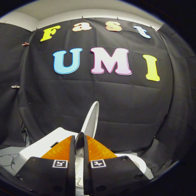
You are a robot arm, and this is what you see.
Operator: distance camera the point at (27, 157)
I need it in mm. Roughly is fine.
Robot: 176
Operator: What distance is the white toilet tank at (45, 144) from the camera at, in mm? Roughly is fine.
Robot: 300
Operator: What's the depth to the point at (82, 50), in mm? Roughly is fine.
Robot: 775
Operator: Depth check: which is nearer the camera, the point at (37, 143) or the point at (146, 91)?
Robot: point at (37, 143)
Operator: Distance of the point at (98, 42) from the lens, in mm? Roughly is fine.
Robot: 764
Operator: If I drew a straight line from the point at (146, 91) to the white toilet tank at (45, 144), how long would it be, in mm? Roughly is fine.
Robot: 847
